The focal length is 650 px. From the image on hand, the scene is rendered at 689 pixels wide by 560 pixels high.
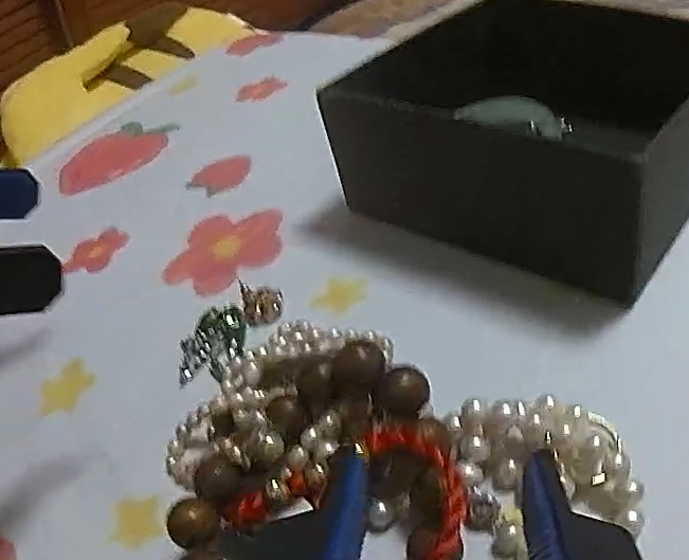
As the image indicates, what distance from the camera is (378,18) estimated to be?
112.9 centimetres

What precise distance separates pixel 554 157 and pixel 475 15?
14.0 cm

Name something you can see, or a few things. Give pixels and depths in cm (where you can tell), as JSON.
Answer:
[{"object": "red cord bracelet", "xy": [453, 505]}, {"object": "black open box", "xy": [533, 157], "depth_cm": 18.5}]

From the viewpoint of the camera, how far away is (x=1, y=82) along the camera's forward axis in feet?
2.787

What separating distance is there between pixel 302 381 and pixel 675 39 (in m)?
0.211

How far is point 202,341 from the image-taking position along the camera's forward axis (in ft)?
0.756

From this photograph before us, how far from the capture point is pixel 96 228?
12.54 inches

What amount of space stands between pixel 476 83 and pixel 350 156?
0.098 m

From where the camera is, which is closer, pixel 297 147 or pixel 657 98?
pixel 657 98

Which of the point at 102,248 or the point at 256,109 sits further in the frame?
the point at 256,109

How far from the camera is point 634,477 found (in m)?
0.142

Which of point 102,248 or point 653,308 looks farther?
point 102,248

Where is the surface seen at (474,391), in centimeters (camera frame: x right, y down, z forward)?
(3.8, 3.3, 18.7)

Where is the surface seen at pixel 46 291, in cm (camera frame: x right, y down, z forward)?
(-8.1, 0.2, 16.4)

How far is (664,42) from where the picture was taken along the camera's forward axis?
24.4 centimetres

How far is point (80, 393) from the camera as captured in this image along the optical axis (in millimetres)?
226

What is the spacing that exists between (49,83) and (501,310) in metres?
0.640

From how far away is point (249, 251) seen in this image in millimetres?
268
